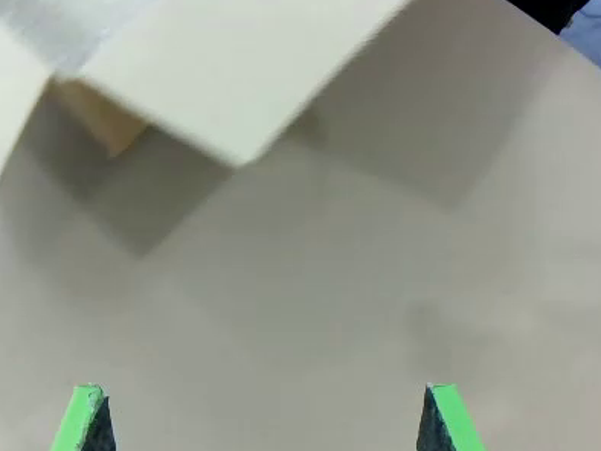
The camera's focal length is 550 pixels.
Q: The spot at pixel 581,418 vs the spot at pixel 472,52: is the first one nearer the camera? True or false?
A: true
Q: Based on this photo, what's the distance between the spot at pixel 466,326 and the spot at pixel 208,189? Round it. Write numbers in words.
A: eight inches
Q: how far is it the spot at pixel 472,52 to the spot at pixel 60,339
Round it. Write numbers in words.
A: sixteen inches
Q: I'd like the distance from the camera to the spot at pixel 60,339. Round it. Write numbers in words.
A: fifteen inches
